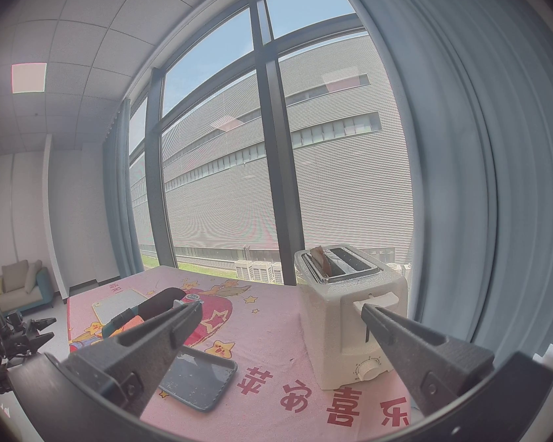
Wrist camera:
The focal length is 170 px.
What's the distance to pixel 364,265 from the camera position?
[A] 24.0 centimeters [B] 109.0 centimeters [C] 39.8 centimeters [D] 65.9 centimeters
A
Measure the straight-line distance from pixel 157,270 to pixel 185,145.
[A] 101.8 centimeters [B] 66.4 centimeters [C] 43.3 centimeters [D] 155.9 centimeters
A
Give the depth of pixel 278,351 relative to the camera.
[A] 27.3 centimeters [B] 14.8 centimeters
A
